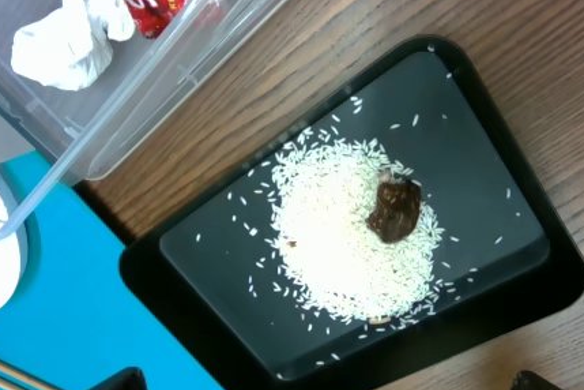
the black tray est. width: 194 millimetres
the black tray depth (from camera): 372 millimetres
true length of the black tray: 275 millimetres
